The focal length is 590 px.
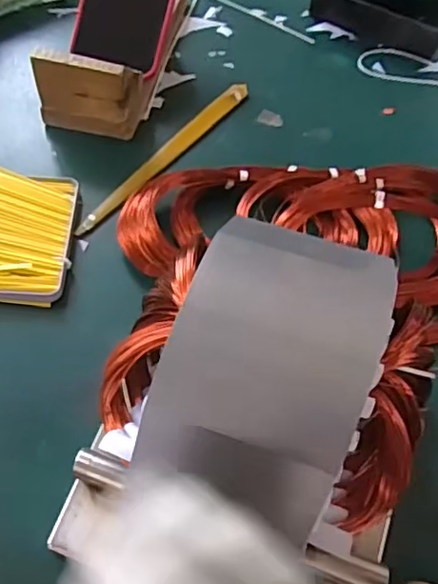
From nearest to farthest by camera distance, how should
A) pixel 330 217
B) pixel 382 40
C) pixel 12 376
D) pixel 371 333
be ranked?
pixel 371 333
pixel 12 376
pixel 330 217
pixel 382 40

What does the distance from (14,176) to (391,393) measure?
34.0 cm

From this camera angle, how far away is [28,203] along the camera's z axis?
0.465 m

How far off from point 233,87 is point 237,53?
0.052 meters

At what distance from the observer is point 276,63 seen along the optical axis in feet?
1.935

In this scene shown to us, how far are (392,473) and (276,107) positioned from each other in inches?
14.04

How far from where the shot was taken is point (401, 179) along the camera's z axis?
496mm

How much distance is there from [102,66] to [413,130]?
26.6cm

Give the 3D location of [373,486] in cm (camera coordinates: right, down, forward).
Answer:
(7.9, 10.2, 31.1)

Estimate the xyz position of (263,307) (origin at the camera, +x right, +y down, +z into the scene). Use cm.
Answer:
(1.5, 0.7, 22.3)

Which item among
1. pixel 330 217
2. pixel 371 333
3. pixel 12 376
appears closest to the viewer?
pixel 371 333

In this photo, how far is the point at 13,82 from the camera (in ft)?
1.843

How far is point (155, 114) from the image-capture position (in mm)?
547

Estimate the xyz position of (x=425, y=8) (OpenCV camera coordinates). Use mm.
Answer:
(185, -258, 615)

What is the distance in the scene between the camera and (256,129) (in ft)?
1.773

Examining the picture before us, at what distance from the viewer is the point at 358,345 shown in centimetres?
21.7

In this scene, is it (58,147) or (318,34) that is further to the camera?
(318,34)

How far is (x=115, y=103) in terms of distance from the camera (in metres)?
0.499

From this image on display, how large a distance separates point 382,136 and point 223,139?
0.133 meters

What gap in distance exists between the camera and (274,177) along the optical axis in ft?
1.612

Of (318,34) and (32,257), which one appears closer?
(32,257)

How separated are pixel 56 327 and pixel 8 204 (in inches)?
4.36

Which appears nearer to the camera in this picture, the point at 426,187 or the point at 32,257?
the point at 32,257
